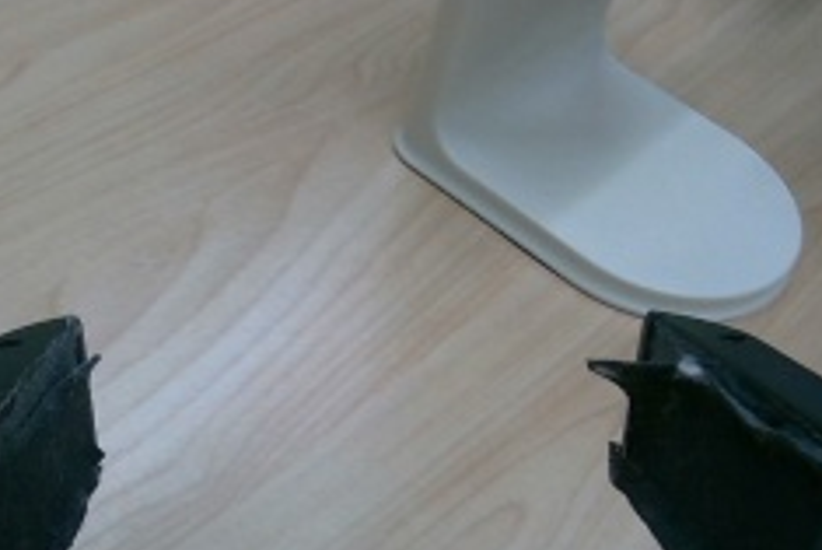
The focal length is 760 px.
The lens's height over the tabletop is 6.7 inches.
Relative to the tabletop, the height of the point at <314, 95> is 0.0 inches.
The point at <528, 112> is 0.6 inches above the tabletop.
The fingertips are 3.4 inches off the tabletop.
